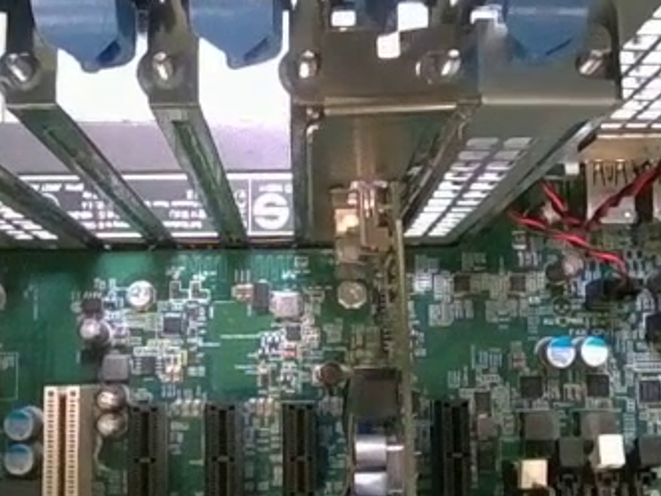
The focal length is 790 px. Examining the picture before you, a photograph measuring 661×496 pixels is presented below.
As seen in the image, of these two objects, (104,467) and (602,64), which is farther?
(104,467)

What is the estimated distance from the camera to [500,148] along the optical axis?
134 millimetres

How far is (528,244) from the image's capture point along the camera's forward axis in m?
0.222

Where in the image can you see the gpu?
(375, 427)

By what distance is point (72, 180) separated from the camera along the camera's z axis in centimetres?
15.2

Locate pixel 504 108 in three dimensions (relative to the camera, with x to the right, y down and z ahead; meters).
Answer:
(0.025, -0.020, 0.116)

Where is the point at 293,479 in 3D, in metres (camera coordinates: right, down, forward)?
(-0.010, 0.061, 0.203)

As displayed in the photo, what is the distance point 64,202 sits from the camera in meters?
0.169

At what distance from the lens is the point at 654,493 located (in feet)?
0.691

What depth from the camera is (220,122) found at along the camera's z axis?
124 mm

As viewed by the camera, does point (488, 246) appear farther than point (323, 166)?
Yes

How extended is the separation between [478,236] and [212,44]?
0.129 meters

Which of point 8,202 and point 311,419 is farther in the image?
point 311,419

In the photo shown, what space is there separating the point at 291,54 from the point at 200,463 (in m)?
0.131

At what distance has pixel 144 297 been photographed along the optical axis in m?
0.216

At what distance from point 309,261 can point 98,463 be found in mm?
79

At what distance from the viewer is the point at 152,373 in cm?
21.2

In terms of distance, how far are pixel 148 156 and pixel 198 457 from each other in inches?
3.92
